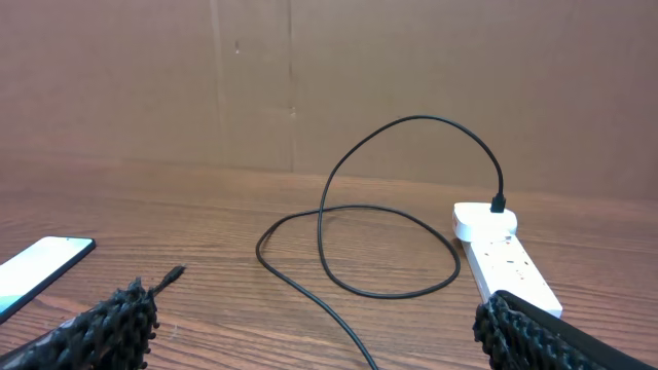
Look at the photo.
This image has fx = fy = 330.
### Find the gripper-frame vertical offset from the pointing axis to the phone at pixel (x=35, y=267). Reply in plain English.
For the arm to point straight at the phone at pixel (x=35, y=267), its up/down shift in the end effector's frame is 17.5 centimetres down.

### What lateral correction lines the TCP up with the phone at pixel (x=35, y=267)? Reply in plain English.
Measured sideways from the fingers, the position of the phone at pixel (x=35, y=267) is 33.6 centimetres to the left.

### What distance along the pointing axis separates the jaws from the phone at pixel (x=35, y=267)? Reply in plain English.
The gripper's remaining advance to be level with the phone at pixel (x=35, y=267) is 23.1 centimetres.

